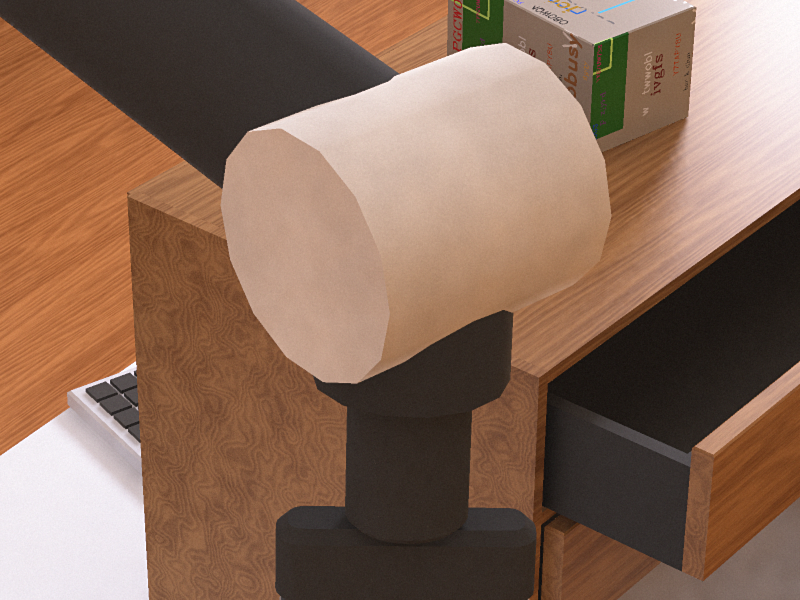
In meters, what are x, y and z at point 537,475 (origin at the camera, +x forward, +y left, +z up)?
(1.279, -0.066, -0.085)

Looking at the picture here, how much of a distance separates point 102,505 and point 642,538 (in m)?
0.557

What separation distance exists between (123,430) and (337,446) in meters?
0.441

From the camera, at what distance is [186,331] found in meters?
1.403

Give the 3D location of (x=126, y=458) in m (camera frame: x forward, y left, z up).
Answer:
(1.767, 0.182, -0.106)

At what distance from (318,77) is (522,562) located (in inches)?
8.44

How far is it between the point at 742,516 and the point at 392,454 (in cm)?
27.8

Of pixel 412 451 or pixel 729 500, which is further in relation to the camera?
pixel 729 500

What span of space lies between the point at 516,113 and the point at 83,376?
198.9cm

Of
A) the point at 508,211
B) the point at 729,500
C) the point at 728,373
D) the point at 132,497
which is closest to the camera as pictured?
the point at 508,211

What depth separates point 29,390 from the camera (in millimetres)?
2921

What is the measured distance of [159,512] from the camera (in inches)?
58.58

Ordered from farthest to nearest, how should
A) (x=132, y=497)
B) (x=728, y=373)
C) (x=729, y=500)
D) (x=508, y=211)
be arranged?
(x=132, y=497)
(x=728, y=373)
(x=729, y=500)
(x=508, y=211)

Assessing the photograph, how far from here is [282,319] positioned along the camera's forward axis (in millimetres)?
1023

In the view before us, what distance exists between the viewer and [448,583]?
1074mm

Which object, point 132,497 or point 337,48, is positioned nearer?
point 337,48

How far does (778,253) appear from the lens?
1500 millimetres

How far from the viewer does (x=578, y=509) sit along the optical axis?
50.66 inches

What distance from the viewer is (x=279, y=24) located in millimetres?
1044

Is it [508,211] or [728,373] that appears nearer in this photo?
[508,211]

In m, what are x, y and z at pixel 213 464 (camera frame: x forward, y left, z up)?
(1.437, 0.101, -0.089)

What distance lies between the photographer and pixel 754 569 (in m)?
1.526

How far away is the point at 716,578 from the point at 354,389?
550mm
